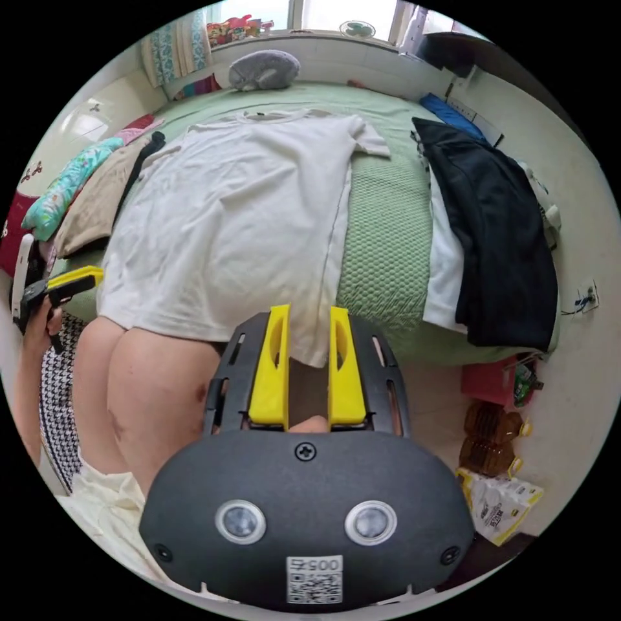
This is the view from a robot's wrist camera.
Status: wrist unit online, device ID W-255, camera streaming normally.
Operator: what is distance of the bed at column 381, row 226 to the camera
Reply in plain English.
Robot: I'd estimate 0.227 m.
Operator: Please tell me the depth of the white short sleeve at column 246, row 207 as seen from the camera. Reply in plain English.
Robot: Maybe 0.228 m.
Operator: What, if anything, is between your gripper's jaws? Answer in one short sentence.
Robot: The jaws are open, with the bottom corner of a white shirt between them.
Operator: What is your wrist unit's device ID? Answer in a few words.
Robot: W-255
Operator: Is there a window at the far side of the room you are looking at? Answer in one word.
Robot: Yes
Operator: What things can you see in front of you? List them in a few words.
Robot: Bed, white shirt, black garment, folded clothes, grey cushion, bottles, second gripper
